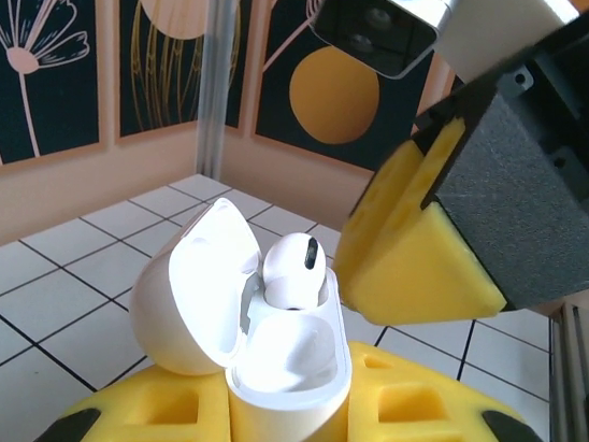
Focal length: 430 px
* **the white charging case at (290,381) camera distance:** 7.3 cm.
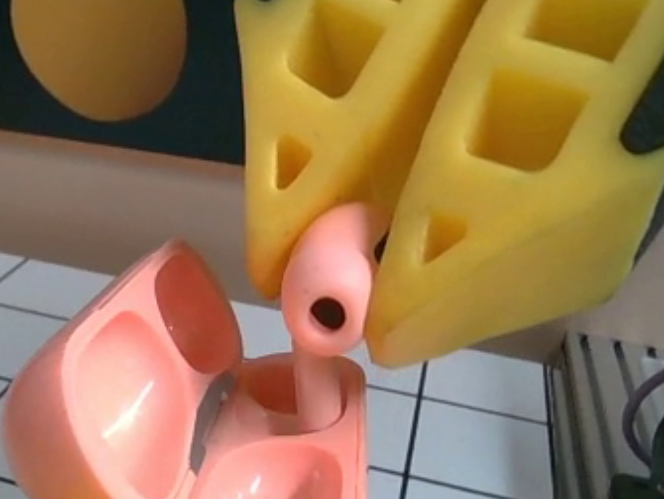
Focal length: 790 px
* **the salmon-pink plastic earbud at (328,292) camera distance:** 8.9 cm.
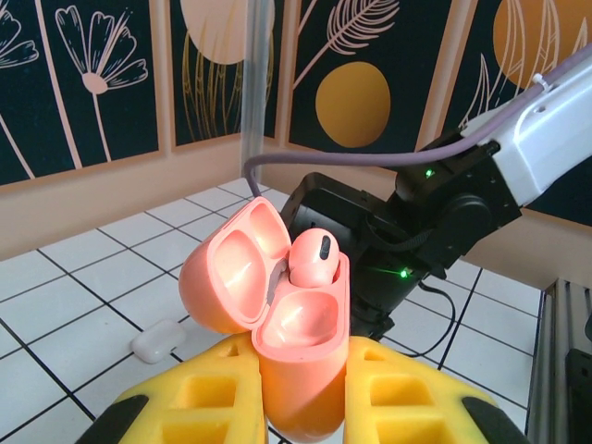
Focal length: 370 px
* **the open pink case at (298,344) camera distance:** 8.4 cm.
